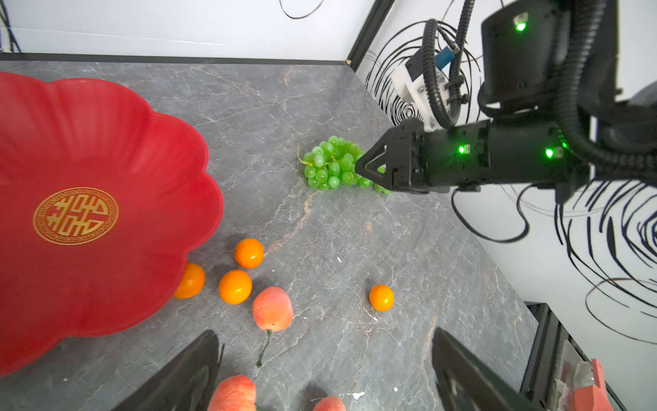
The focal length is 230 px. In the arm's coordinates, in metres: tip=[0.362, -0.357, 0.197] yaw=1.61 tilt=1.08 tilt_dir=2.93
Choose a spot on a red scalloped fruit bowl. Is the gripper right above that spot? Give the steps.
Red scalloped fruit bowl: pixel (113, 201)
Where the gripper would land: (247, 355)
Error right in the image: about -0.162 m
Error up in the image: about 0.131 m
Image right, in the arm's axes = (cos(yaw), sin(yaw)) = (cos(1.61), sin(1.61)) = (-0.039, 0.999)
Image up, in the arm's axes = (-sin(yaw), cos(yaw)) = (-0.999, -0.039)
Move = error right * image right + error up * image up = -0.162 * (-0.039, 0.999) + 0.131 * (-0.999, -0.039) = (-0.125, -0.167) m
Target = tip + move = (0.362, -0.357) + (-0.125, -0.167) = (0.237, -0.524) m
Distance to move = sqrt((-0.125)^2 + (-0.167)^2) = 0.209 m
Lined up (within 0.02 m)? 0.209 >= 0.02, so no
